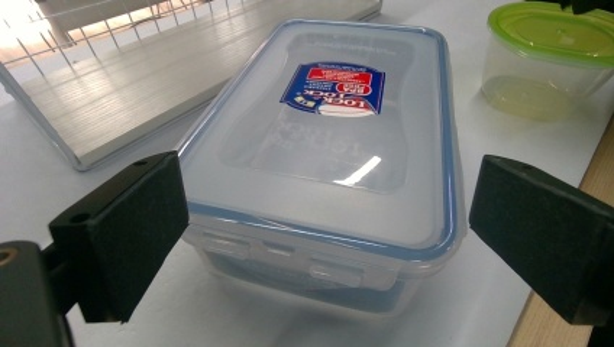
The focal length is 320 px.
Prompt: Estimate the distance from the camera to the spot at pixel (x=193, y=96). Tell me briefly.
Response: 27.1 cm from the camera.

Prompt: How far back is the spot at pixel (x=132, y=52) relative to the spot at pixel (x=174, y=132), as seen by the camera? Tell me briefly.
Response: Close to 7.4 cm.

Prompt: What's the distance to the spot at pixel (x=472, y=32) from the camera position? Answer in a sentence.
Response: I'd say 37.5 cm.

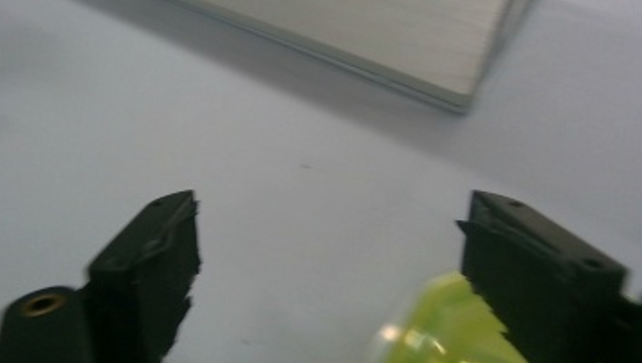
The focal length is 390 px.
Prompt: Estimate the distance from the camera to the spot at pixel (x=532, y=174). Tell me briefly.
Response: 22.6 cm from the camera.

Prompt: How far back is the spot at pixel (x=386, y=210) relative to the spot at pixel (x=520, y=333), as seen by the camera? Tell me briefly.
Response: Close to 13.6 cm.

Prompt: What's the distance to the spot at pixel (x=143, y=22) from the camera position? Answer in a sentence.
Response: I'd say 33.1 cm.

